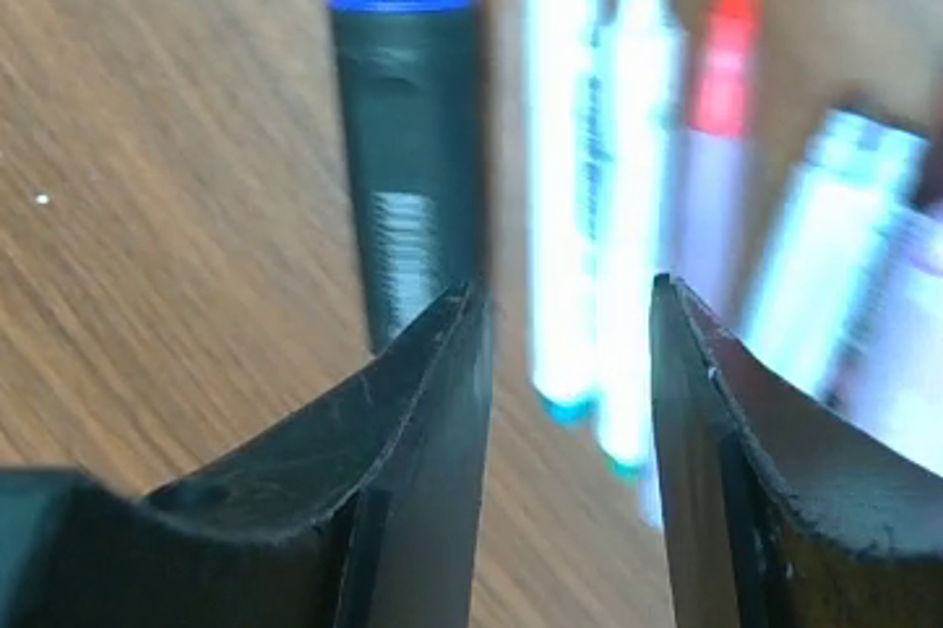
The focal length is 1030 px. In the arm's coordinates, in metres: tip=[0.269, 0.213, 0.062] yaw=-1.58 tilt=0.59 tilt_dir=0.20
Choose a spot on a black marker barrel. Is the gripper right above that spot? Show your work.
Black marker barrel: at (405, 175)
Going straight down, the gripper lands at: (601, 202)
Offset right in the image ≈ -0.036 m
Offset up in the image ≈ 0.006 m
Image right, in the arm's axes = (cos(yaw), sin(yaw)) = (cos(-1.58), sin(-1.58)) = (-0.009, -1.000)
Image up, in the arm's axes = (-sin(yaw), cos(yaw)) = (1.000, -0.009)
Move = offset right × image right + offset up × image up = -0.036 × (-0.009, -1.000) + 0.006 × (1.000, -0.009) = (0.006, 0.036) m
Goal = tip + move = (0.269, 0.213) + (0.006, 0.036) = (0.275, 0.249) m
Distance to move = √(0.006² + 0.036²) = 0.036 m
Lined up (within 0.02 m)? 0.036 ≥ 0.02, so no
